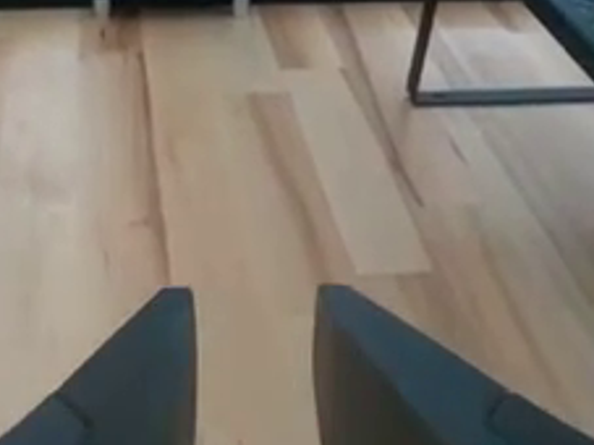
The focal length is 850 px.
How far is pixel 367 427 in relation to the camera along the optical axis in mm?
87

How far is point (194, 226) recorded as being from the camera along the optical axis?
0.452 meters

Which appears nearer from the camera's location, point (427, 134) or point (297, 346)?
point (297, 346)

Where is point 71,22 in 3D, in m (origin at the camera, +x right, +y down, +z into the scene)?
(-0.169, -0.150, 0.612)

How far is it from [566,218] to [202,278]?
0.208 meters

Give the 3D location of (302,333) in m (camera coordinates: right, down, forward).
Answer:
(0.001, 0.051, 0.402)

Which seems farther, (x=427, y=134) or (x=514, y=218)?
(x=427, y=134)

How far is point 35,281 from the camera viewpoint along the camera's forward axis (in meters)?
0.407

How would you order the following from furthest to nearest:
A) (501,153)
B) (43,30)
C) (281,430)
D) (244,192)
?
1. (43,30)
2. (501,153)
3. (244,192)
4. (281,430)

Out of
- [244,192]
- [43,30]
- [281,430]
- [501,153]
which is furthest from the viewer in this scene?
[43,30]

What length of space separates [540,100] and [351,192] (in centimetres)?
17.6

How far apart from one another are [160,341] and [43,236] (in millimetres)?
368

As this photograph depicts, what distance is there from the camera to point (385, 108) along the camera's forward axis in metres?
0.563

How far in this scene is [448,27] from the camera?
26.03 inches

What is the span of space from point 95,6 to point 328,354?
564 mm

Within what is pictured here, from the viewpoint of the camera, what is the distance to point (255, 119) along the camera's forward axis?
1.760 ft

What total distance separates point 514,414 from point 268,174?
423 millimetres

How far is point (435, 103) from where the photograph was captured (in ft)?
1.876

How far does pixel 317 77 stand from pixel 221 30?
0.093m

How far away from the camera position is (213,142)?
514mm

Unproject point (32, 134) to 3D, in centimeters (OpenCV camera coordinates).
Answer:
(-16.1, -5.3, 50.0)

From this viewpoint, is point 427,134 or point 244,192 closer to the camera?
point 244,192

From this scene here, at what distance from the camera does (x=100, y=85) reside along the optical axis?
0.552 m
